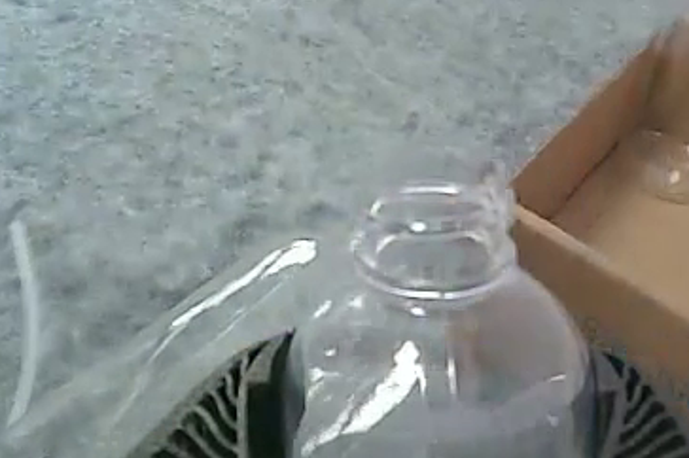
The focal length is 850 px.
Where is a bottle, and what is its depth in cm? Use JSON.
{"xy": [438, 392], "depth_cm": 11.4}
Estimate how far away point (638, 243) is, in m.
0.307
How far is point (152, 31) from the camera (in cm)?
36.1
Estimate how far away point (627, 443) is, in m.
0.104
